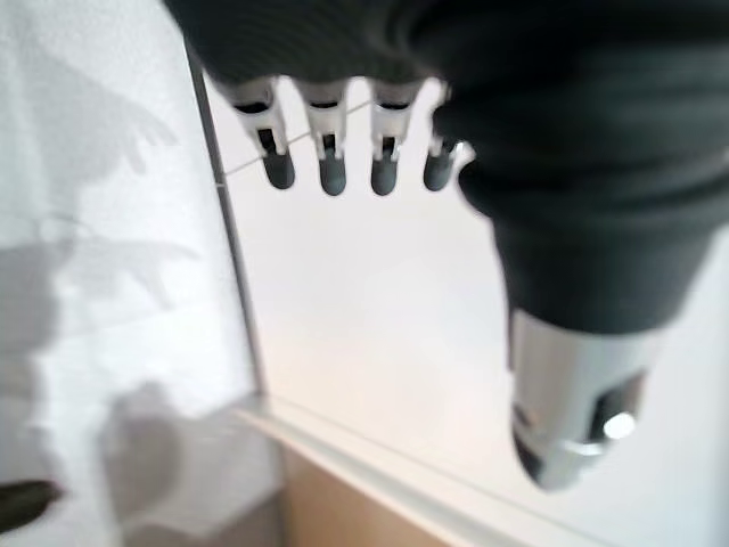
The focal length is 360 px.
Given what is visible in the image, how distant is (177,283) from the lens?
0.682 m

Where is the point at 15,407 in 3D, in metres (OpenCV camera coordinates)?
(-0.544, 0.174, 0.539)

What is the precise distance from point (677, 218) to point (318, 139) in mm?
149

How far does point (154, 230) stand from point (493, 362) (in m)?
0.626

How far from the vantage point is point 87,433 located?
60.8 centimetres

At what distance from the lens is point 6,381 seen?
531mm

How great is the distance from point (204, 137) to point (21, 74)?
26.7 centimetres

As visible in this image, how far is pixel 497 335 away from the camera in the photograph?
1.157 feet

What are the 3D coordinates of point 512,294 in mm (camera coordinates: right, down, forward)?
(27, 0, 69)

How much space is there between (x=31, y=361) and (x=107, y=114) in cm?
42.0

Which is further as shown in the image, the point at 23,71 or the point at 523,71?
the point at 23,71

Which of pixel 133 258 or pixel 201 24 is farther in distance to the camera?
pixel 133 258

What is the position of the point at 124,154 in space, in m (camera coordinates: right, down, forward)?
(-0.430, -0.241, 0.621)

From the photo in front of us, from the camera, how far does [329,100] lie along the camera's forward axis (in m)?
0.135

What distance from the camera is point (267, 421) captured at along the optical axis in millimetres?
697

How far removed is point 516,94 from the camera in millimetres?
48

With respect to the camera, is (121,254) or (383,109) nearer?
(383,109)

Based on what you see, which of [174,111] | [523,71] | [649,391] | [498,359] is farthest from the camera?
[174,111]

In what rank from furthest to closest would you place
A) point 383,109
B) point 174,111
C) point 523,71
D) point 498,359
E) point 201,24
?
point 174,111, point 498,359, point 383,109, point 201,24, point 523,71

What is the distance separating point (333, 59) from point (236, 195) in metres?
0.702

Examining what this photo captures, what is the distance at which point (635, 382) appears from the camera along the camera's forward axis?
6.6 centimetres

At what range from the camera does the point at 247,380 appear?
78.3 centimetres

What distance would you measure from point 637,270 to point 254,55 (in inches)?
3.13
